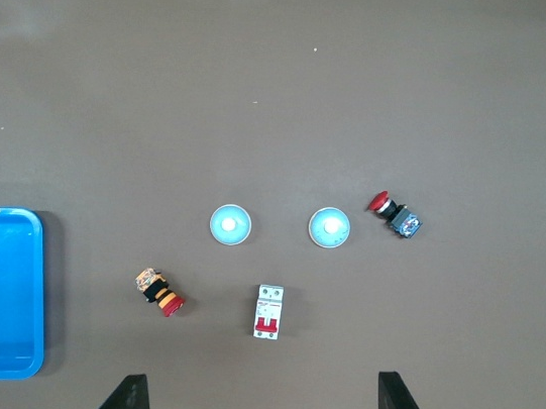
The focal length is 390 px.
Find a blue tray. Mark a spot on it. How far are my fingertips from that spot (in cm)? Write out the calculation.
Where the fingertips would meet: pixel (263, 380), depth ≈ 16.4 cm
Blue tray: pixel (2, 236), depth ≈ 61.3 cm
Ahead = object depth − fingertip depth = 61.3 − 16.4 = 44.9 cm
Right of the fingertips ≈ -44.3 cm
Down from the fingertips ≈ -6.1 cm
Total distance = √(ahead² + right² + down²) = √(44.9² + (-44.3)² + (-6.1)²) = 63.4 cm
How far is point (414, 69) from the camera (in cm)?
62.1
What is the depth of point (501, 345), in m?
0.628
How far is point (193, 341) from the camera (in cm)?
62.3
